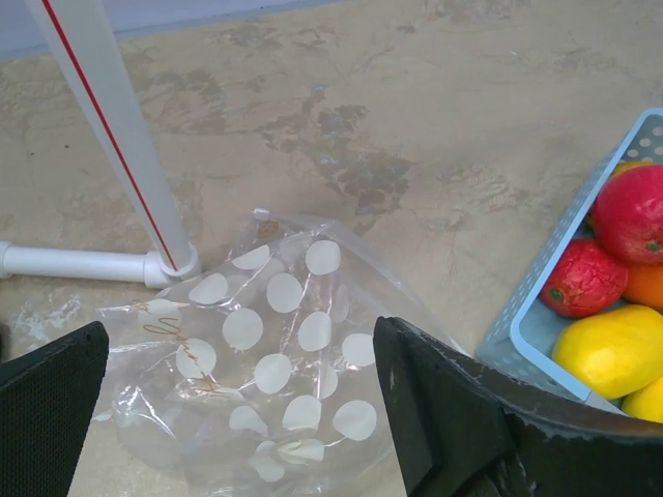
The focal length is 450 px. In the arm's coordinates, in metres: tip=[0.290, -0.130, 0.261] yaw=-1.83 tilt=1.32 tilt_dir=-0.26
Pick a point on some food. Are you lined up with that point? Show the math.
Food: at (585, 284)
Where the gripper would land if lowered straight down: (256, 404)
Offset right in the picture ≈ 0.268 m
Offset up in the picture ≈ 0.096 m
Picture right, in the arm's axes = (cos(yaw), sin(yaw)) = (cos(-1.83), sin(-1.83)) = (-0.256, -0.967)
Picture up, in the arm's axes = (-sin(yaw), cos(yaw)) = (0.967, -0.256)
Move = offset right * picture right + offset up * picture up = 0.268 * (-0.256, -0.967) + 0.096 * (0.967, -0.256) = (0.024, -0.284) m
Goal = tip + move = (0.290, -0.130) + (0.024, -0.284) = (0.314, -0.414) m
Length of the move = sqrt(0.024^2 + (-0.284)^2) = 0.285 m
Lined up (within 0.02 m)? 0.285 >= 0.02, so no
